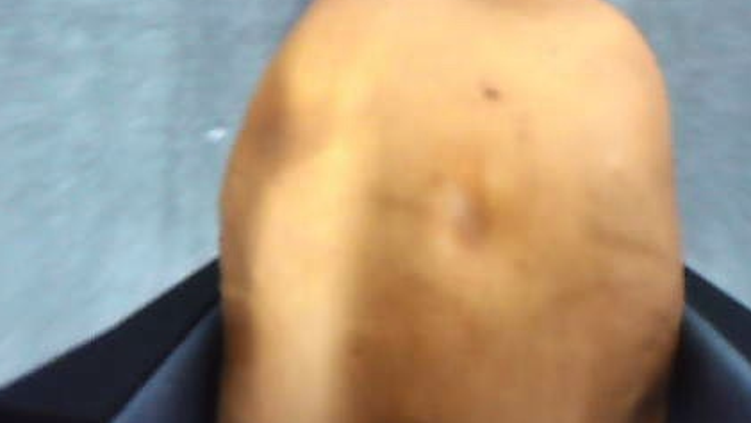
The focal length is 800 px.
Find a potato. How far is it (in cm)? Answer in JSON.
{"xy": [452, 261], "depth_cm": 8.0}
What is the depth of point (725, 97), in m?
0.151
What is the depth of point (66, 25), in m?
0.162
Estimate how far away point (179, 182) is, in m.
0.160
